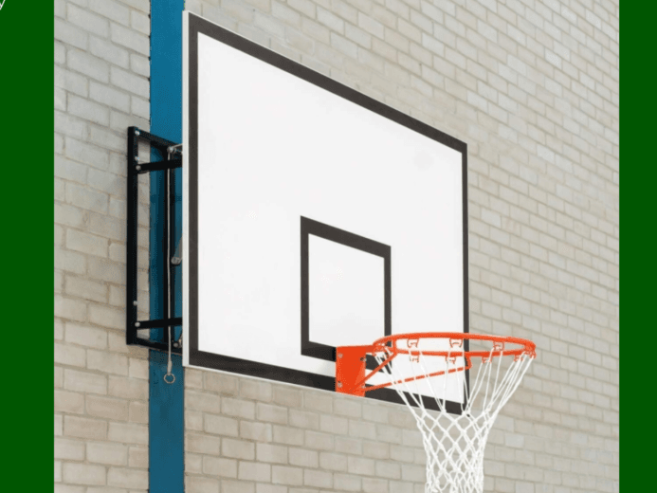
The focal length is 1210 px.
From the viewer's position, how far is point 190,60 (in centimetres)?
406

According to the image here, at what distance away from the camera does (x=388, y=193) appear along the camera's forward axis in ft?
15.6

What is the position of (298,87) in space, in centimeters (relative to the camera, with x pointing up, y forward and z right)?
(59, 447, -11)

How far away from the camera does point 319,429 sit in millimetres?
5245

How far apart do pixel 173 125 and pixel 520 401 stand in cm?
272

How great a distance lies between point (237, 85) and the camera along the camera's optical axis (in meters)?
4.23

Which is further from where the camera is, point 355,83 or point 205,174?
point 355,83

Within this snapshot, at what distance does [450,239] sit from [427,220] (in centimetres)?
17

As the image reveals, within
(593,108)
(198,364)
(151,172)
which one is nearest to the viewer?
(198,364)

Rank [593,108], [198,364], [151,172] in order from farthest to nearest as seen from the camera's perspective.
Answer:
[593,108], [151,172], [198,364]

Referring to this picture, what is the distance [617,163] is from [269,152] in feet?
13.5

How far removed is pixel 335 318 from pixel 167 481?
86 cm

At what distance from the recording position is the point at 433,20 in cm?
632

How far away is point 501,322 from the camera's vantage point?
645cm

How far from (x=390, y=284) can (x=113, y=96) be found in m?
1.27

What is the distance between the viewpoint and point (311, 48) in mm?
5502

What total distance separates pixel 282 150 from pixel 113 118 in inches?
26.0

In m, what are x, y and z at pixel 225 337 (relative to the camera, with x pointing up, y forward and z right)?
(-0.30, 4.02, -0.34)

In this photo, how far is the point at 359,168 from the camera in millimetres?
4670

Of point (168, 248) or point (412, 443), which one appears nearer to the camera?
point (168, 248)

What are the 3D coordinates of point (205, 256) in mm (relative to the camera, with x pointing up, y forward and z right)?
(-33, 4019, -408)

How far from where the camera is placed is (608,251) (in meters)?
7.63
